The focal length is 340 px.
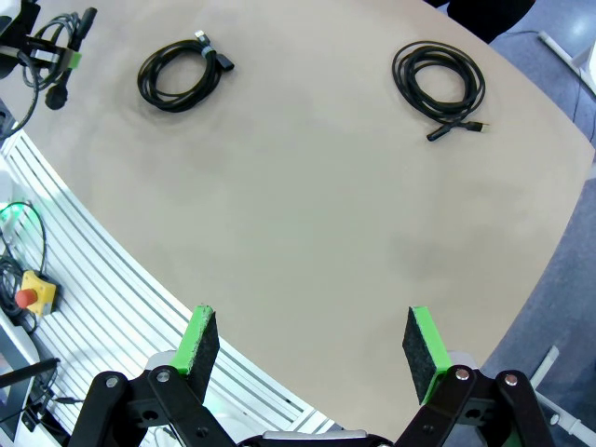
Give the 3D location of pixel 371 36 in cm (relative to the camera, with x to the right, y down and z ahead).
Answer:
(10.6, -28.7, 43.9)

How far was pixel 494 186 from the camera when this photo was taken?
0.413m

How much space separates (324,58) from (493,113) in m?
0.259

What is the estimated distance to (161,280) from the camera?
1.435 ft

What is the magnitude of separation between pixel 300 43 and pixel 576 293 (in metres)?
1.613

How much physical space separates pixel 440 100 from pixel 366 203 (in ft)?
0.618

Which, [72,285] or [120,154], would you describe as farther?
[72,285]

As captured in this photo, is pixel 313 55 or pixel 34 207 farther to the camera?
pixel 34 207

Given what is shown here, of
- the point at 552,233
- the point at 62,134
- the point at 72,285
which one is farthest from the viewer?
the point at 72,285

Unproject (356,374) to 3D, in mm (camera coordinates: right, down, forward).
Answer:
(74, 189, 412)

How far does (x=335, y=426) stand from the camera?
0.553 meters

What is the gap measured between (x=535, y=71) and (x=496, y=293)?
153.8 cm

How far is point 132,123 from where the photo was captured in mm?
456

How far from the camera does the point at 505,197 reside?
1.350ft

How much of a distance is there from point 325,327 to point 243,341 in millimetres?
109

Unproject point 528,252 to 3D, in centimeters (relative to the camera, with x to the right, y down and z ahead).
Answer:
(32.5, 3.2, 40.4)

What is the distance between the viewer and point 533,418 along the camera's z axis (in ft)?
0.224

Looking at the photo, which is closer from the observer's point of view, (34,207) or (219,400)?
(219,400)

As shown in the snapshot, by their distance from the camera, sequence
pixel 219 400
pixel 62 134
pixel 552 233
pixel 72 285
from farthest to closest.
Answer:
pixel 72 285, pixel 219 400, pixel 62 134, pixel 552 233

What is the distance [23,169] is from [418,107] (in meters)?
0.874

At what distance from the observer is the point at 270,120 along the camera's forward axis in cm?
44.0

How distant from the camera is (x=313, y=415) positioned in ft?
1.821

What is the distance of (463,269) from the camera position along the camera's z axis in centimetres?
41.1
